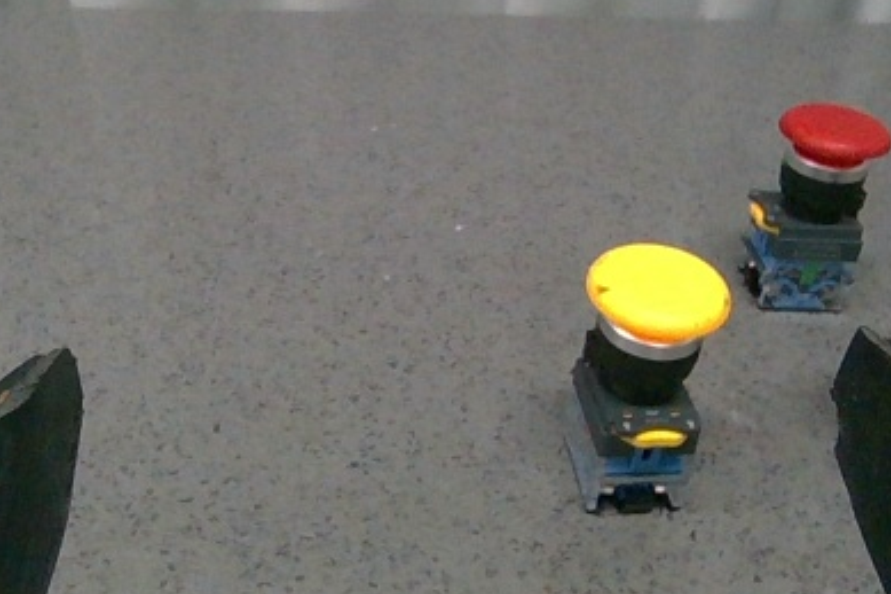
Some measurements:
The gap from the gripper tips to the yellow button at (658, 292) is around 6.5 in.
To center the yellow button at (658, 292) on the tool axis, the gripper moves 2.9 in right and 3.2 in down.
